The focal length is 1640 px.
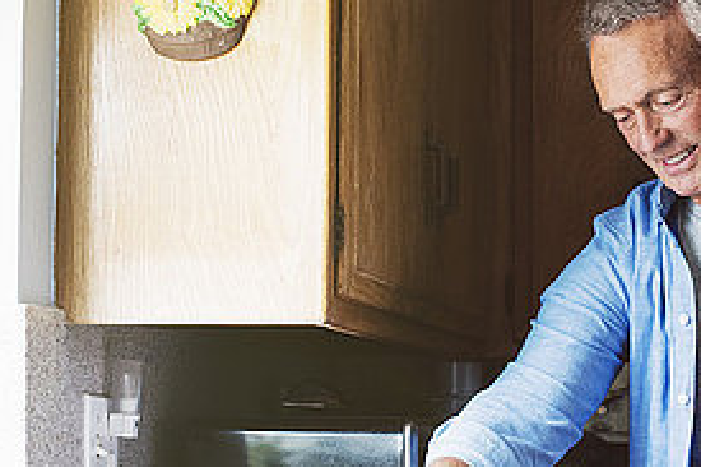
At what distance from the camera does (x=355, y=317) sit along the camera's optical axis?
6.37ft

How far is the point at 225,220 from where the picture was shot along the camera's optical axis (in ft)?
5.94

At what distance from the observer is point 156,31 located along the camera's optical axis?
1.82 m

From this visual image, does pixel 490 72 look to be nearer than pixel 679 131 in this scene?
No

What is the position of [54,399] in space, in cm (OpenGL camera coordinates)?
(-33, -18, -182)

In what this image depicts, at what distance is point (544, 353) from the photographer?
6.86 ft

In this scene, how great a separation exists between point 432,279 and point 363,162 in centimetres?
47

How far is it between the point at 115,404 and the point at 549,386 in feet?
1.77

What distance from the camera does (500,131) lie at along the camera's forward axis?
2.87 m

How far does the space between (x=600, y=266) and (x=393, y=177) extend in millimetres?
291

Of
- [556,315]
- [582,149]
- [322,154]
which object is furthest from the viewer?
[582,149]

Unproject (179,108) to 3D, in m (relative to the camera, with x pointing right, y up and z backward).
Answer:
(-0.19, 0.14, -1.84)

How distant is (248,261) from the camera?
1.80m

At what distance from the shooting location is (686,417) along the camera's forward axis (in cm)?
196

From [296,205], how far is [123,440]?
434 millimetres

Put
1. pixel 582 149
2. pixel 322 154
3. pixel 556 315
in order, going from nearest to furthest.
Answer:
pixel 322 154, pixel 556 315, pixel 582 149

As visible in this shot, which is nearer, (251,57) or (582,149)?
(251,57)

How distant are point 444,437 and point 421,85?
548mm

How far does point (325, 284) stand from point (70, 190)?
12.4 inches

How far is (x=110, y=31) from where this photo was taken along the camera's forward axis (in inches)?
73.2

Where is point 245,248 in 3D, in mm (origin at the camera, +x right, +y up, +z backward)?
(-114, -17, -1803)

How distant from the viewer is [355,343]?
2.63 m

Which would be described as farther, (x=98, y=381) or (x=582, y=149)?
(x=582, y=149)
